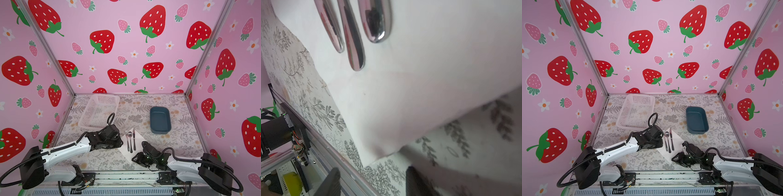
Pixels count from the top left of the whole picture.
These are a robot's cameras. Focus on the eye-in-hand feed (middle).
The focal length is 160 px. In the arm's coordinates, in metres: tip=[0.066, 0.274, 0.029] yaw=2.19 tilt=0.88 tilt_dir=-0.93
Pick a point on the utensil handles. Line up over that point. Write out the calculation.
Utensil handles: at (353, 26)
Spot straight below the gripper: (393, 158)
Error right in the picture ≈ -0.031 m
Error up in the picture ≈ 0.076 m
Picture right, in the arm's axes = (cos(yaw), sin(yaw)) = (cos(2.19), sin(2.19)) = (-0.580, 0.814)
Picture up, in the arm's axes = (-sin(yaw), cos(yaw)) = (-0.814, -0.580)
Move = error right * picture right + error up * picture up = -0.031 * (-0.580, 0.814) + 0.076 * (-0.814, -0.580) = (-0.044, -0.069) m
Target = tip + move = (0.066, 0.274) + (-0.044, -0.069) = (0.022, 0.205) m
Distance to move = sqrt((-0.044)^2 + (-0.069)^2) = 0.082 m
Lined up before the move (within 0.02 m)? 0.082 >= 0.02, so no
